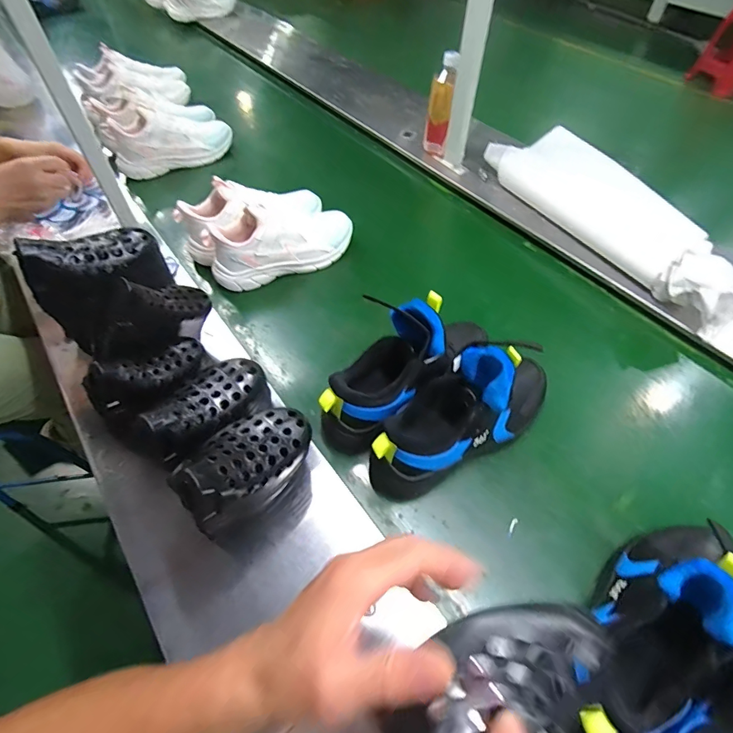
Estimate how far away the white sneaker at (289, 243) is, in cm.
74.9
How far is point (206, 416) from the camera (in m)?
0.438
